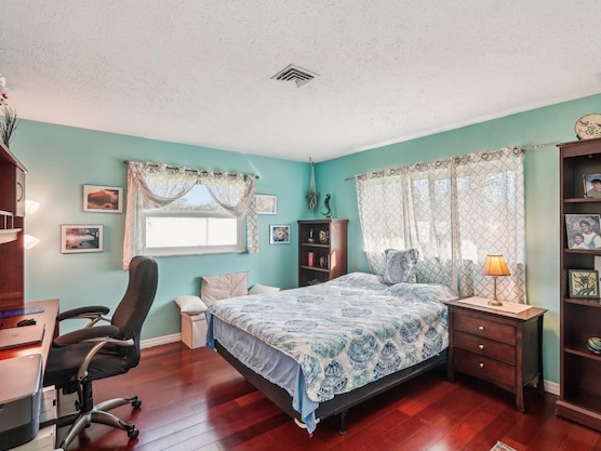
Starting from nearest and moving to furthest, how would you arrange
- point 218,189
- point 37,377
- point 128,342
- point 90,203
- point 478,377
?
point 37,377 → point 128,342 → point 478,377 → point 90,203 → point 218,189

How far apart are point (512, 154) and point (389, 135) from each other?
4.36 ft

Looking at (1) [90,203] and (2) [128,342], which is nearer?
(2) [128,342]

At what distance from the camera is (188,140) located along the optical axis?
4.01 m

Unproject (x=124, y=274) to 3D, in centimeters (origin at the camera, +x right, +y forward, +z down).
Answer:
(-206, 381, 57)

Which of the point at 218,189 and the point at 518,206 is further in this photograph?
the point at 218,189

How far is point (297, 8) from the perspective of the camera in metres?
1.58

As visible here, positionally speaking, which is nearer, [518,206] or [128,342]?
[128,342]

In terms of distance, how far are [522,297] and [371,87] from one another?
2.33 m

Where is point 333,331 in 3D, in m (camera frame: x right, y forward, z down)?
(0.25, 2.37, 0.78)

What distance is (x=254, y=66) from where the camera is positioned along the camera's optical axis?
7.10 ft

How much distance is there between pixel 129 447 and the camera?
2083 mm

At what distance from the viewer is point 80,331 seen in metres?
1.98

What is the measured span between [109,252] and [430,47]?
12.3 ft

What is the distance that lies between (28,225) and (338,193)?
12.4ft

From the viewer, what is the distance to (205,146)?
4.32m

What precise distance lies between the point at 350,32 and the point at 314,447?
8.34 feet

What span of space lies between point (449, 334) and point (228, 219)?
313cm

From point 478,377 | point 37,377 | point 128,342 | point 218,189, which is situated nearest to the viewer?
point 37,377

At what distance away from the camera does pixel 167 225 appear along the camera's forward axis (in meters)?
4.17

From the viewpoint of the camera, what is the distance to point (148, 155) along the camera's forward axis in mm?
3951

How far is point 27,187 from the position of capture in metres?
3.27

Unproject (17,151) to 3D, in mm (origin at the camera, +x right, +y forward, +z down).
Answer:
(-2788, 3224, -726)
